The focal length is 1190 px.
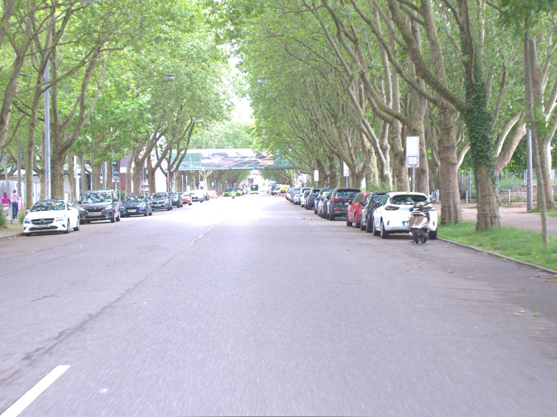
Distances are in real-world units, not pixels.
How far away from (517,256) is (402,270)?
5149 mm

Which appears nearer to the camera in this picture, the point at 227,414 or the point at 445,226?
the point at 227,414

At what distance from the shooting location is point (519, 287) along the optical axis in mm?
19226

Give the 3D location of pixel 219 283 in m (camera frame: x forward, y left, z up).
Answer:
(19.17, 0.94, -1.20)

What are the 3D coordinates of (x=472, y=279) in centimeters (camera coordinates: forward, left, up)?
(2097, -340, -123)

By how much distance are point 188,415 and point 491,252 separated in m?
22.0

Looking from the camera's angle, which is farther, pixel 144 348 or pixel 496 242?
pixel 496 242

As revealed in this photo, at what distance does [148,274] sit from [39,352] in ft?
33.4

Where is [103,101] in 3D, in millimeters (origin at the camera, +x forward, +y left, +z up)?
(79200, 11599, 7052)

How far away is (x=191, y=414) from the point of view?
801 centimetres

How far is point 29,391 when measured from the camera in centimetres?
881

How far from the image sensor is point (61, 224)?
155 ft

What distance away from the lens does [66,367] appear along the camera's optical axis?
1004 centimetres

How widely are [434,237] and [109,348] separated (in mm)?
22254

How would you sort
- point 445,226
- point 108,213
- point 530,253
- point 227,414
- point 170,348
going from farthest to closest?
1. point 108,213
2. point 445,226
3. point 530,253
4. point 170,348
5. point 227,414

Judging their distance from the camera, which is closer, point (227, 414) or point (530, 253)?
point (227, 414)

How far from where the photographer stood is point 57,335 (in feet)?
40.1

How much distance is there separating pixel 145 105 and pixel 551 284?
60115 mm

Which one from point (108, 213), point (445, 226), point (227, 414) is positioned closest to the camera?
point (227, 414)

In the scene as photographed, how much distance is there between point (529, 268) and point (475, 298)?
716 cm

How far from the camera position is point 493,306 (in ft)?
52.1

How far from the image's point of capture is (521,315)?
14.9 metres

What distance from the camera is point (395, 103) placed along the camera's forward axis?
199ft
